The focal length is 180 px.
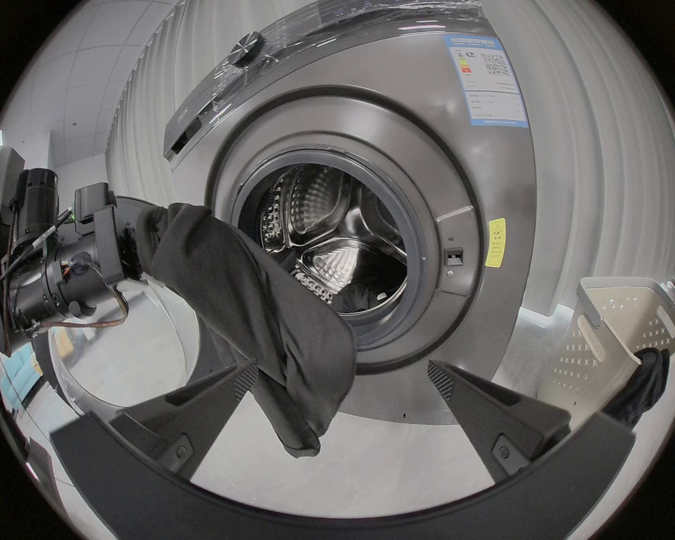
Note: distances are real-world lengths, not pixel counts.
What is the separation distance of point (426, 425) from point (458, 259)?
46.4 cm

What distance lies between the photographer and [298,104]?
16.8 cm

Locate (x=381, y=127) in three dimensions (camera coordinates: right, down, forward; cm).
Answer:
(4.5, -14.8, 15.7)

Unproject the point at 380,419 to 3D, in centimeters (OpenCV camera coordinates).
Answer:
(11.6, 40.4, 40.0)

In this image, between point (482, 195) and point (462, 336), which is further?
point (462, 336)

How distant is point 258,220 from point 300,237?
0.859 ft

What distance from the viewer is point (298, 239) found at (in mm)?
604

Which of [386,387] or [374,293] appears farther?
[374,293]

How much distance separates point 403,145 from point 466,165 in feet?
0.217

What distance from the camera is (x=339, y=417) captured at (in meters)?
0.444

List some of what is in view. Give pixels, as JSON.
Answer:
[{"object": "dark cloth", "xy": [644, 382]}, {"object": "garment", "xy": [259, 309]}]

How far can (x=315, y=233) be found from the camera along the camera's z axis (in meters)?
0.568

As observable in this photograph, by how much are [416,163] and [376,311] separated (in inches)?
9.88

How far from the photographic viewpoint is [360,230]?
19.88 inches

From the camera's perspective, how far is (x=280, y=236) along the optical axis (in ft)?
1.969

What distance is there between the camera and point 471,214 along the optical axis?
160mm

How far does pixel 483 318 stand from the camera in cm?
19.7

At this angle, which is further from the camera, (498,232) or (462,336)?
(462,336)
